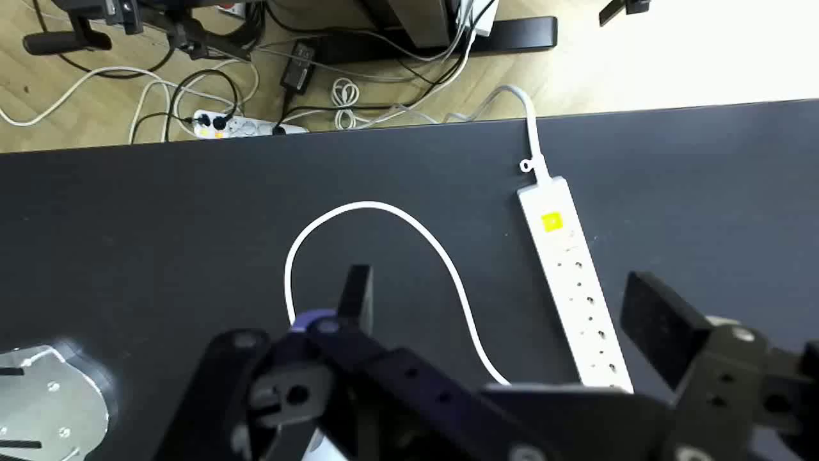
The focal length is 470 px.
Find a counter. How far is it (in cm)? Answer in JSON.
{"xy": [192, 243], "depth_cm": 59.0}
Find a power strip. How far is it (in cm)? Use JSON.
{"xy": [579, 291], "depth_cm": 51.4}
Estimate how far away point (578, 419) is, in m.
0.089
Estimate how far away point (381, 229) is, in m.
0.558
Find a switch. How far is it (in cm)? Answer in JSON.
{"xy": [553, 222], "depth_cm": 50.3}
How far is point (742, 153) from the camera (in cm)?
49.2
